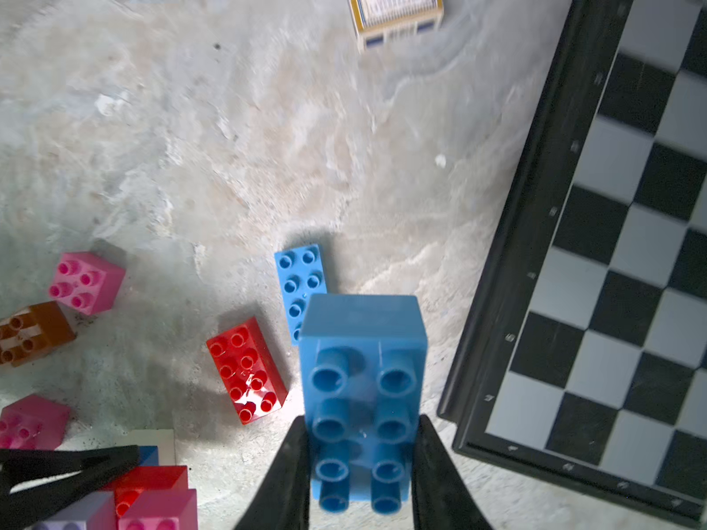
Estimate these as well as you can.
In this image, the depth of the surface at x=62, y=52 is roughly twenty-one centimetres.
The picture puts the surface at x=484, y=18 at a depth of twenty centimetres.
The surface at x=605, y=385 lies at roughly nineteen centimetres from the camera.
The camera's distance to the surface at x=319, y=259 comes out to twenty centimetres.
